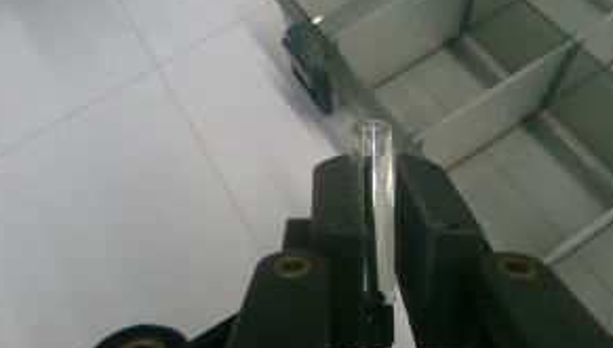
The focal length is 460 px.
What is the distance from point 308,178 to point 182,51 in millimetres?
93

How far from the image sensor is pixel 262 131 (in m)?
0.196

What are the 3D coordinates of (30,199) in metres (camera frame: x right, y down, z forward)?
(-0.118, 0.011, 0.202)

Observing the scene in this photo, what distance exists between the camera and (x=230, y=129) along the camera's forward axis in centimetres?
19.9

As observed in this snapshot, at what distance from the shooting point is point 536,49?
0.525ft

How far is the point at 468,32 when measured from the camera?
193 millimetres

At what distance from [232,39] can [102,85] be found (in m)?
0.066

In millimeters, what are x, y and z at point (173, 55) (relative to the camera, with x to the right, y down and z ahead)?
(-63, -56, 222)

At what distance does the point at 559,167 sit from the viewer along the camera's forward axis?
16.5 centimetres

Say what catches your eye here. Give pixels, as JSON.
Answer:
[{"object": "small clear tube", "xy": [376, 205]}]

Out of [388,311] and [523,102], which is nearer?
[388,311]

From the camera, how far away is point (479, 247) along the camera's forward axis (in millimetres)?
71

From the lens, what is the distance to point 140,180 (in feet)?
0.645

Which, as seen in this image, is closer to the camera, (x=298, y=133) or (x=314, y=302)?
(x=314, y=302)

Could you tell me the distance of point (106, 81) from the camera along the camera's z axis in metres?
0.223

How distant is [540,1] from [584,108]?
0.232 feet

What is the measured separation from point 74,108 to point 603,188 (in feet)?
0.742
